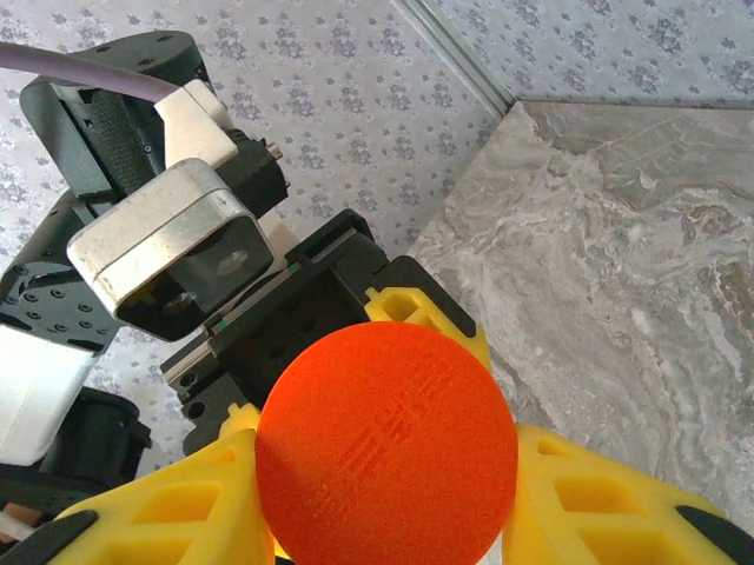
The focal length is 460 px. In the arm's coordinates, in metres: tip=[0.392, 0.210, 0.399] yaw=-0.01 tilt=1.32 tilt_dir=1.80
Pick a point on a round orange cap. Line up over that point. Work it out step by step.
Round orange cap: at (387, 441)
Where the gripper would land: (383, 457)
Offset right in the image ~ 0.012 m
Offset up in the image ~ -0.005 m, ignoring height (the point only appears above the landing spot because of the viewpoint)
Image right, in the arm's axes = (cos(yaw), sin(yaw)) = (cos(-0.01), sin(-0.01)) = (1.000, -0.010)
Image up, in the arm's axes = (-sin(yaw), cos(yaw)) = (0.010, 1.000)
Move = offset right * image right + offset up * image up = 0.012 * (1.000, -0.010) + (-0.005) * (0.010, 1.000) = (0.012, -0.005) m
New position = tip + move = (0.392, 0.210) + (0.012, -0.005) = (0.404, 0.205) m
Length of the move = sqrt(0.012**2 + (-0.005)**2) = 0.013 m
Lined up before the move (within 0.02 m)? 0.013 < 0.02, so yes
